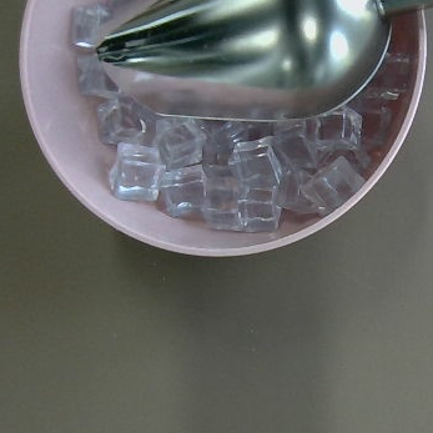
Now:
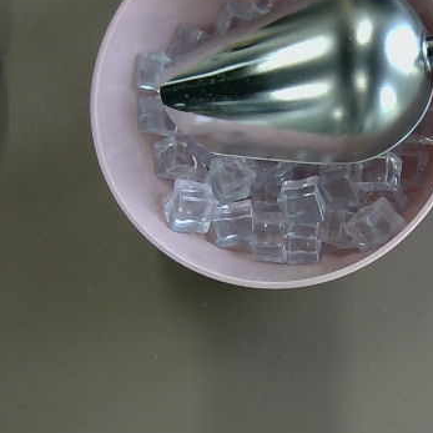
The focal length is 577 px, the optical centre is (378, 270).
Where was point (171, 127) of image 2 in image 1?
[114, 88]
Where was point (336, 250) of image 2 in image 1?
[296, 216]
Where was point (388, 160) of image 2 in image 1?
[345, 116]
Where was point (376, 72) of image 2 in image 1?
[324, 17]
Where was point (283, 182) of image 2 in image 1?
[236, 144]
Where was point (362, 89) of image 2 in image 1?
[310, 36]
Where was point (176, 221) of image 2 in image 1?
[121, 188]
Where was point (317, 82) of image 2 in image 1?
[263, 30]
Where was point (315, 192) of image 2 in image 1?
[268, 153]
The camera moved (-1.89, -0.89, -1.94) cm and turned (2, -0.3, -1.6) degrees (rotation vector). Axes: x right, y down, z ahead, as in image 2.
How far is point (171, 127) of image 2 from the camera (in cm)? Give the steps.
Same point in image 1: (114, 88)
Lens distortion: small
With the camera's turn undone = (114, 88) rotated by (-2, 0.3, 1.6) degrees = (125, 103)
Shift in x = 125 - 171 = -46 px
Pixels from centre = 125 - 378 = -253 px
Depth = (focal length * move right - pixels from centre * move ahead) / shift = (577 * (-1.89) - (-253) * (-1.94)) / (-46) = (-1090.53 - 490.82) / (-46) = -1581.35 / (-46) = 34.4 cm
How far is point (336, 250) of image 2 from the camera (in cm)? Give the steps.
Same point in image 1: (296, 216)
Lens distortion: small
With the camera's turn undone = (296, 216) rotated by (-2, 0.3, 1.6) degrees = (301, 234)
Shift in x = 301 - 336 = -35 px
Pixels from centre = 301 - 378 = -77 px
Depth = (focal length * move right - pixels from centre * move ahead) / shift = (577 * (-1.89) - (-77) * (-1.94)) / (-35) = (-1090.53 - 149.38) / (-35) = -1239.91 / (-35) = 35.4 cm
